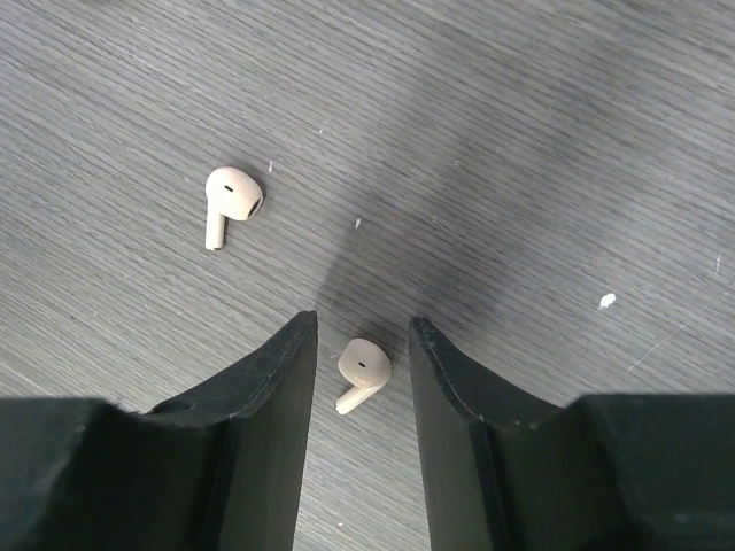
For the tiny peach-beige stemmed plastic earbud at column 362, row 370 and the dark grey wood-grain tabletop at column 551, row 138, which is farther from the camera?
tiny peach-beige stemmed plastic earbud

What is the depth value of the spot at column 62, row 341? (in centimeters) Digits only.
19.2

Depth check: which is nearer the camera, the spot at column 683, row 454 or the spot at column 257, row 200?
spot at column 683, row 454

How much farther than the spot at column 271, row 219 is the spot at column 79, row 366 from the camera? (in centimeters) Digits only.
4.1

